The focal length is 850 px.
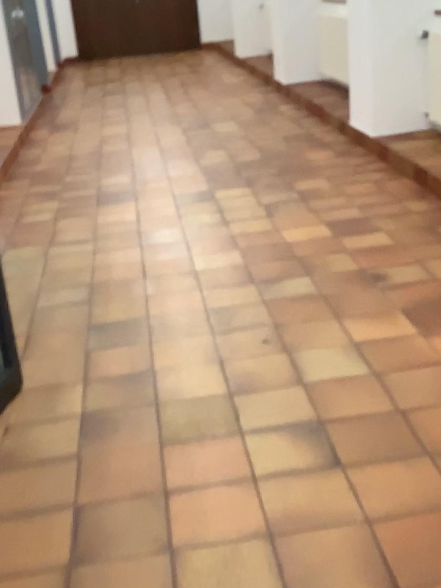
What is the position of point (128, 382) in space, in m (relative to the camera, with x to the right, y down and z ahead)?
(-0.32, 0.31, 3.00)

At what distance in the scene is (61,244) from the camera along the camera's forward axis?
4507 millimetres

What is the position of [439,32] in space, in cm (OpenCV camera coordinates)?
(129, -154, 495)

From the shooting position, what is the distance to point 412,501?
7.22 feet

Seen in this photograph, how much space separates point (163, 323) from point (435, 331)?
107 centimetres

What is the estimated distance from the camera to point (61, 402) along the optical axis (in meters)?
2.90

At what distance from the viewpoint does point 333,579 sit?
6.43ft

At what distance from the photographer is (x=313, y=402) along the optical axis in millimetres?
2742

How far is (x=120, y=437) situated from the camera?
8.67 feet

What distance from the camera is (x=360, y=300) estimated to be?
3.50 meters

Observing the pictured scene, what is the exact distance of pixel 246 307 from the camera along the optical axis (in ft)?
11.6

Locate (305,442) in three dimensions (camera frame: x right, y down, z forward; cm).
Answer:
(25, 44, 251)

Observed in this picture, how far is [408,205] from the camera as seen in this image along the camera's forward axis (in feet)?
15.3
